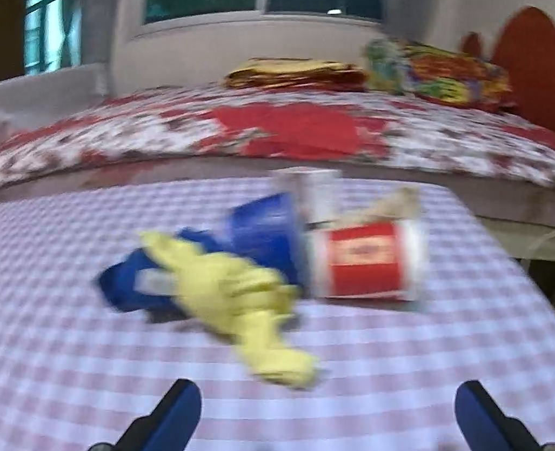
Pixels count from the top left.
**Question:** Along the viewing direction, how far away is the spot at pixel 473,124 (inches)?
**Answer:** It's roughly 30.2 inches from the lens.

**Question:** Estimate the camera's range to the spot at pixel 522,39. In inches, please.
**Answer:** 39.2 inches.

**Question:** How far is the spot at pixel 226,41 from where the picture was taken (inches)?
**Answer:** I'd estimate 74.3 inches.

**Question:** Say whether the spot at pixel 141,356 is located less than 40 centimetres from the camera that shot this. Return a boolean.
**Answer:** true

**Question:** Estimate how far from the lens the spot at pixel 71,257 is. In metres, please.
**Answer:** Roughly 0.344 metres.

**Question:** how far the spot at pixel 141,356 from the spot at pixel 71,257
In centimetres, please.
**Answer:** 20.6 centimetres or so.

